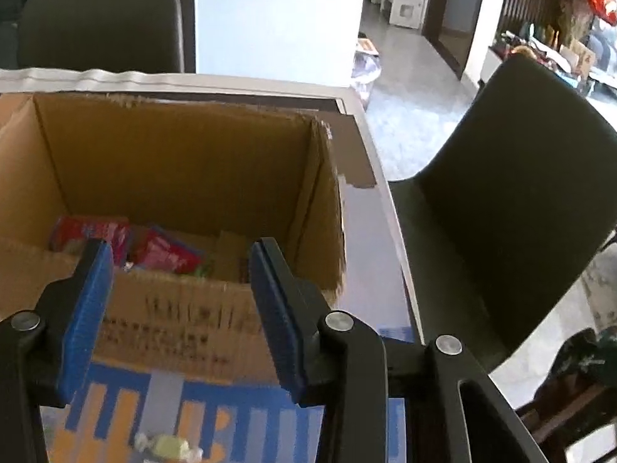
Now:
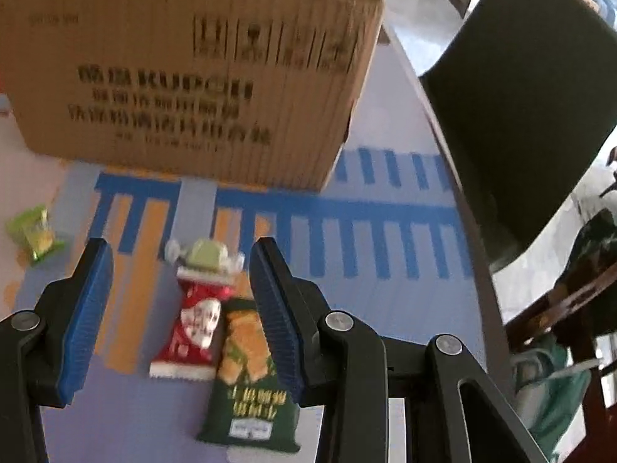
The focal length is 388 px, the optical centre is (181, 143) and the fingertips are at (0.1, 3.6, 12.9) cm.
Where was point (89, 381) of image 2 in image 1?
out of view
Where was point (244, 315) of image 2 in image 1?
out of view
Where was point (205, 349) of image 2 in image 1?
out of view
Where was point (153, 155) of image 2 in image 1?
[124, 351]
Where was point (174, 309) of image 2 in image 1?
out of view
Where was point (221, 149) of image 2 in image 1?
[185, 360]
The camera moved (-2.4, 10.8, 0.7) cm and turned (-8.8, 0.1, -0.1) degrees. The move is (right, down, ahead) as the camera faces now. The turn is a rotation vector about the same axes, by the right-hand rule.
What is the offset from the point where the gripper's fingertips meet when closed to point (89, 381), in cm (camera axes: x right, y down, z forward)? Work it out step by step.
Same point in image 1: out of view, so can't triangulate
Depth by eye ~ 18.1 cm
Right of the camera ~ -5.1 cm
Down from the camera ~ 13.2 cm
Offset = (right, down, depth) - fingertips = (-5.1, 13.2, 18.1) - (0.1, 3.6, 12.9) = (-5.2, 9.6, 5.2) cm
Would closing now pinch that exact spot? no
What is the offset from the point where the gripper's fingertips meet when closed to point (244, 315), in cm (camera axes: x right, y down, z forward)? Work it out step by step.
Same point in image 1: out of view, so can't triangulate
Depth by eye ~ 20.1 cm
Right of the camera ~ 3.5 cm
Down from the camera ~ 9.7 cm
Offset = (right, down, depth) - fingertips = (3.5, 9.7, 20.1) - (0.1, 3.6, 12.9) = (3.4, 6.1, 7.2) cm
Would closing now pinch that exact spot? no
